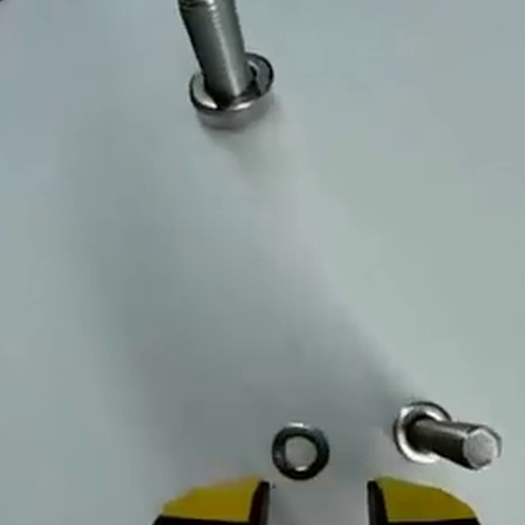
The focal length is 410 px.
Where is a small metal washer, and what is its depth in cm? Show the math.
Pixel: (296, 429)
Edge pixels: (273, 451), (329, 451)
Span in the image = 329 - 273 = 56 px
Actual span ≈ 1.9 cm
Distance from the camera = focal length · actual span / span in the image = 410 · 1.9 / 56 = 13.9 cm
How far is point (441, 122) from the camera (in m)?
0.158
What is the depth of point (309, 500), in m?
0.126
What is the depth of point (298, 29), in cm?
17.8
